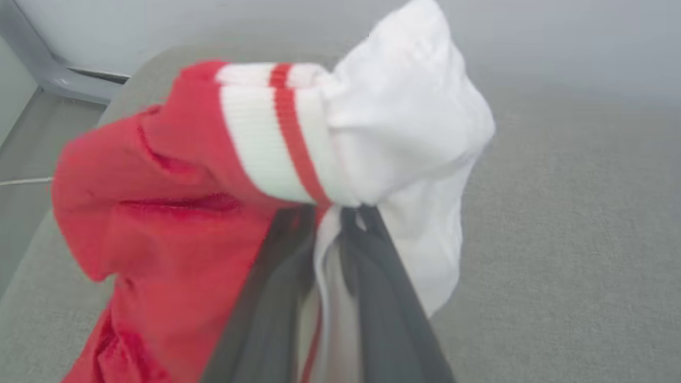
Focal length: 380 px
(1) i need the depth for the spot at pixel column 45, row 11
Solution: 60.1 cm
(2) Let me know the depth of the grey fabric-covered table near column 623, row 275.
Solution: 29.2 cm
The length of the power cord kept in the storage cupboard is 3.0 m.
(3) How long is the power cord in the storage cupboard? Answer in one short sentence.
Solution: The power cord in the storage cupboard is 3.0 m long.
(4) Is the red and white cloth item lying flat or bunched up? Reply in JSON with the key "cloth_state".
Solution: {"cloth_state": "bunched up"}
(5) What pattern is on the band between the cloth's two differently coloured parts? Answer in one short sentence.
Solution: The band is white with a red stripe running along it.
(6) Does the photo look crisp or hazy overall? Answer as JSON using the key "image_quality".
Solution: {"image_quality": "hazy"}
